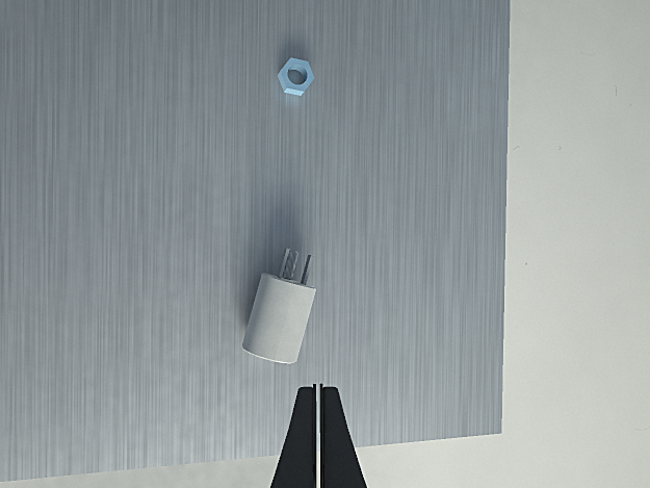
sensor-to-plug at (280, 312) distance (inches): 9.5
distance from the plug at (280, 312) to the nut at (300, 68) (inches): 5.1
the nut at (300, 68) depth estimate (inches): 10.6
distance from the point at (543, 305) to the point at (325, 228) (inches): 5.9
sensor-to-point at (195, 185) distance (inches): 10.3
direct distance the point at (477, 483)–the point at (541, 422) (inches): 2.2
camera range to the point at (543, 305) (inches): 12.5
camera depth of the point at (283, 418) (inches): 10.8
